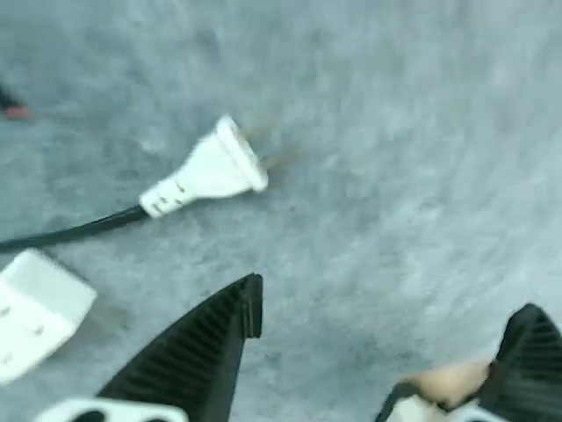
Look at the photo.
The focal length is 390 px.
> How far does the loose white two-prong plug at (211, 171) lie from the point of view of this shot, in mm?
127 mm.
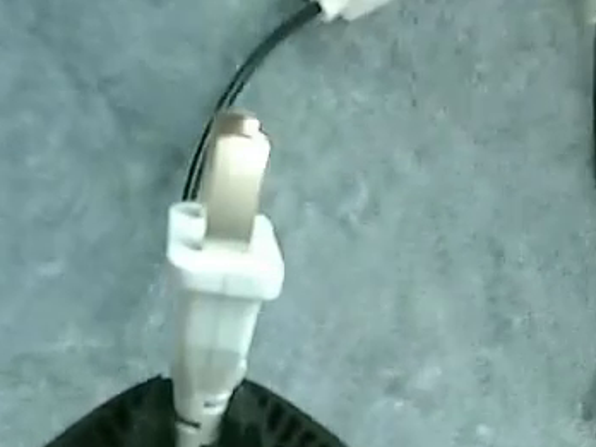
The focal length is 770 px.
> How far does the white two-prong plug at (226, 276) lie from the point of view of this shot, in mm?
101 mm.
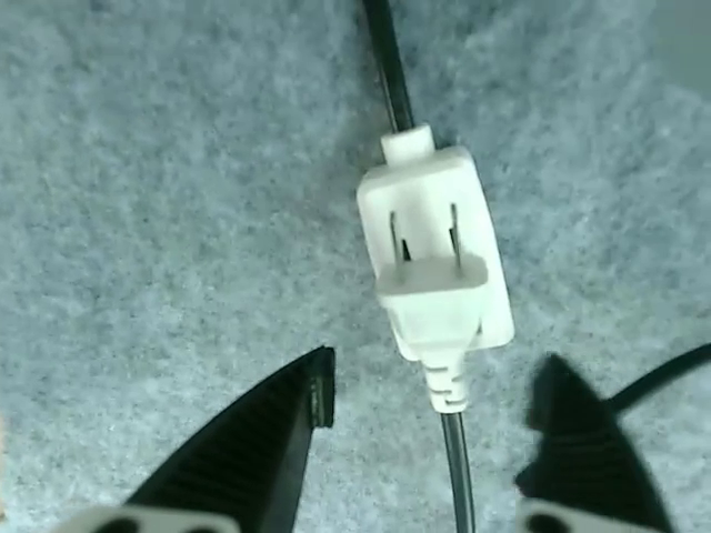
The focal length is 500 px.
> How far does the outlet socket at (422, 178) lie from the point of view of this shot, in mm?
116 mm.
